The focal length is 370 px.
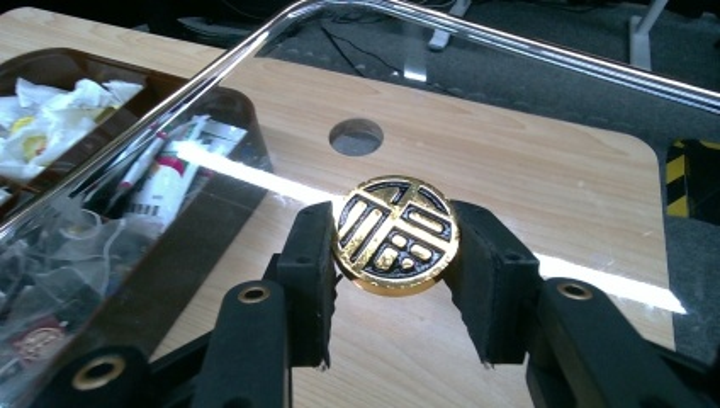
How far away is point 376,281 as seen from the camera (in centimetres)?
8.6

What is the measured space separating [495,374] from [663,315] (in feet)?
0.391

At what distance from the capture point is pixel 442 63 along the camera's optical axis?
1504mm

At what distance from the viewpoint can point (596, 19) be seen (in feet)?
5.443

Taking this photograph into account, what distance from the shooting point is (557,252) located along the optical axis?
10.40 inches

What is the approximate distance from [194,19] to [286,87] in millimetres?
1543

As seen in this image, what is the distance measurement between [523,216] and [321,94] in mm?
227

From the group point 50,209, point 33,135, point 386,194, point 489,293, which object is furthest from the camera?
point 33,135

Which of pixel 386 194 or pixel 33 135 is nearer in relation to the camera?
pixel 386 194

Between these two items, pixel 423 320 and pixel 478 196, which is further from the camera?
pixel 478 196

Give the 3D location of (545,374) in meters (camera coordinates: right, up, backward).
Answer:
(0.035, -0.032, -0.068)

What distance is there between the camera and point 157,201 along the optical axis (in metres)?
0.251

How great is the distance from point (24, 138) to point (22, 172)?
0.030 meters

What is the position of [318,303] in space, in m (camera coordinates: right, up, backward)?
(-0.008, -0.020, -0.073)

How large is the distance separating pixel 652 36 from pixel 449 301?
1918 mm

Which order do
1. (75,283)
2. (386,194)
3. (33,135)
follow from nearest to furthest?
(386,194) < (75,283) < (33,135)

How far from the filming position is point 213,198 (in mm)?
241

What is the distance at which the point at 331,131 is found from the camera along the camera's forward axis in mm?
348

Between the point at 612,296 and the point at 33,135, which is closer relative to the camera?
the point at 612,296

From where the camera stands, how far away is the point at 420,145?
0.332m

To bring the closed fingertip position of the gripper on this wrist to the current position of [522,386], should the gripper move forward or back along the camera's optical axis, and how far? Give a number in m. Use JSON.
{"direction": "forward", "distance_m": 0.101}

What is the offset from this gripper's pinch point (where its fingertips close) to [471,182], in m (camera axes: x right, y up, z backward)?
(0.083, 0.024, -0.192)

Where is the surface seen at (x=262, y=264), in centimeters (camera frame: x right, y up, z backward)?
(-7.0, -4.4, -26.6)

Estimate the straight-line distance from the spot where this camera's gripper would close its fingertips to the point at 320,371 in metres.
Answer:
0.149

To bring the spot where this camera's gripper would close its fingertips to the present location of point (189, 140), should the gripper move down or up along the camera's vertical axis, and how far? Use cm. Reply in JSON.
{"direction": "up", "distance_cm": 5.4}

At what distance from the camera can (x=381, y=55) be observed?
1573 millimetres

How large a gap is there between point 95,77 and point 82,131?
86 mm
